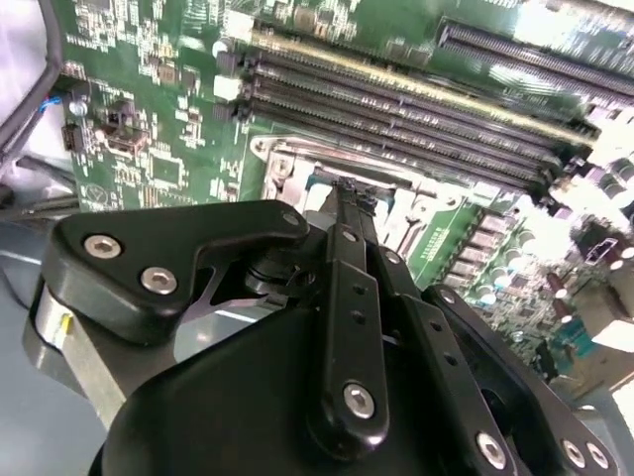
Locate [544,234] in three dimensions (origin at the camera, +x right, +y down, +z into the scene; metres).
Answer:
(0.113, -0.001, 0.193)

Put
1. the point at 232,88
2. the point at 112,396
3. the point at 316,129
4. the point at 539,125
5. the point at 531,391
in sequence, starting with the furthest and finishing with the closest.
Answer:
the point at 316,129
the point at 232,88
the point at 539,125
the point at 531,391
the point at 112,396

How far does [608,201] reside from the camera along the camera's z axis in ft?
0.58

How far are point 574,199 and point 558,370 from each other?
0.12 meters

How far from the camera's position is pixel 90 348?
0.221ft

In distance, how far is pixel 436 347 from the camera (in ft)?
0.27

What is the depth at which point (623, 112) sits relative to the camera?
0.15 metres

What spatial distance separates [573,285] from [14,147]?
271mm

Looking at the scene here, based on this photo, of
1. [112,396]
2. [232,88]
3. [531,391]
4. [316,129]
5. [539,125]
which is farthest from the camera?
[316,129]

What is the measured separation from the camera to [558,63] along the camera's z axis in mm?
137

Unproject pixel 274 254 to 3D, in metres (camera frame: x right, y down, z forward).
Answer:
(-0.011, 0.005, 0.106)

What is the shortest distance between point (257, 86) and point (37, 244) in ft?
0.65

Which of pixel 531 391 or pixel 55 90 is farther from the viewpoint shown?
pixel 55 90

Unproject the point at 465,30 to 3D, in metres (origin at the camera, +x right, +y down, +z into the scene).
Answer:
(0.052, -0.072, 0.136)

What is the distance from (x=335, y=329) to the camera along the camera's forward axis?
0.07 m

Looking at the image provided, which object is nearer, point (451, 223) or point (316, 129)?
point (316, 129)

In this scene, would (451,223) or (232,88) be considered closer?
(232,88)

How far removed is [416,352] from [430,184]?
114 mm

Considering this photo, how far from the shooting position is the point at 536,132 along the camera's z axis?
0.523ft

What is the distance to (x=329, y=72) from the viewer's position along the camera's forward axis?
155 millimetres

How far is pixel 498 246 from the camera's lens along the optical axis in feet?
0.66

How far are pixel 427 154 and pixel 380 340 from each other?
0.380 feet

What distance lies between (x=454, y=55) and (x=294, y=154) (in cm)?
7.7
